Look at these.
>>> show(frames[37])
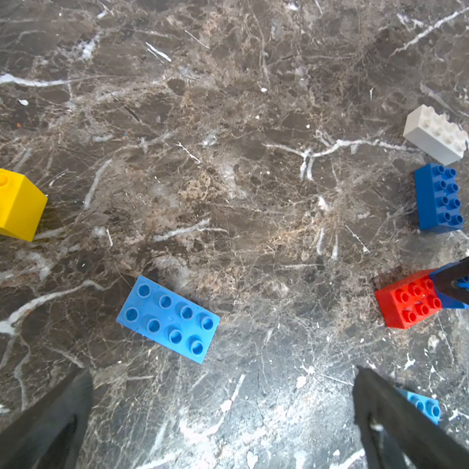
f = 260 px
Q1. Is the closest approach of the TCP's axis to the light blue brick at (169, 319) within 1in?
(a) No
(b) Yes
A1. a

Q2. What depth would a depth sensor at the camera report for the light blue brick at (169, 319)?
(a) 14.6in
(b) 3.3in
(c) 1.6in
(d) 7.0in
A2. d

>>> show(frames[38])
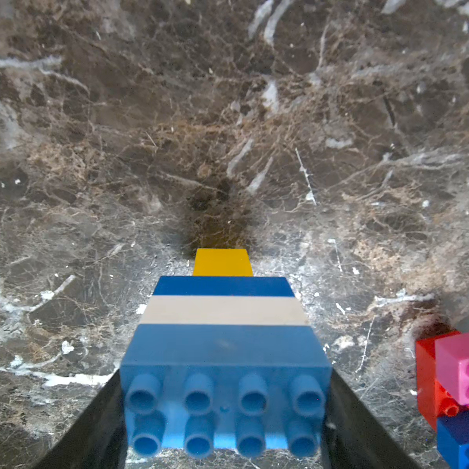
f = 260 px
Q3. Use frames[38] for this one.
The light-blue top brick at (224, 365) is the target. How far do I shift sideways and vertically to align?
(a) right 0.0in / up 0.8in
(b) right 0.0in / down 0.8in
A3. a

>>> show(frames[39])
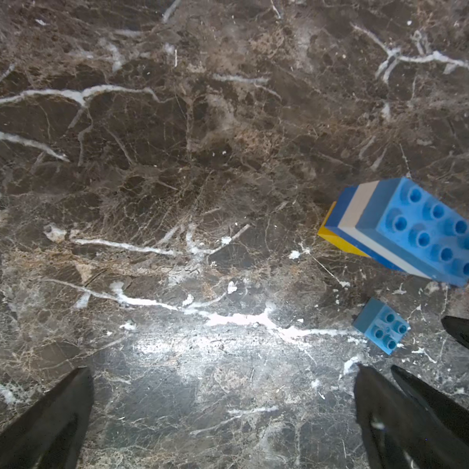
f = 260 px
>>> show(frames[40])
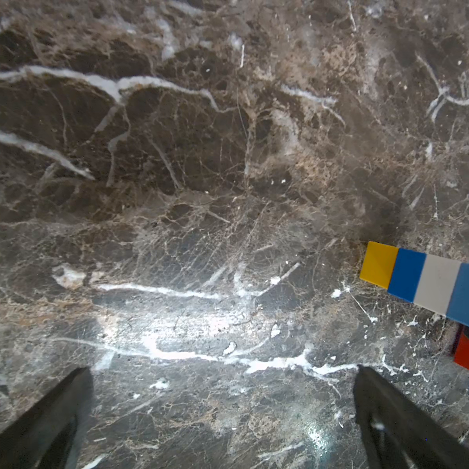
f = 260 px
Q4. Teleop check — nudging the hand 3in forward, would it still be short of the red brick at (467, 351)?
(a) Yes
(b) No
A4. a

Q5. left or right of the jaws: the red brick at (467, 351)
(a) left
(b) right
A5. b

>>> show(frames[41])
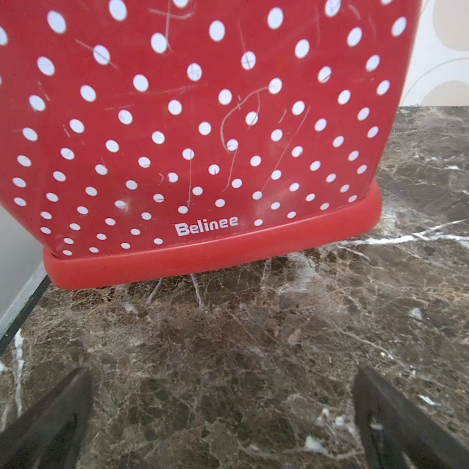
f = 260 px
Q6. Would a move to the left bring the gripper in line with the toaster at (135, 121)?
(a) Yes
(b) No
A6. a

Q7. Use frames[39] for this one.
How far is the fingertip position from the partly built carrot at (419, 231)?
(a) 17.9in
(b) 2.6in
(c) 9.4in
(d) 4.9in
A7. d

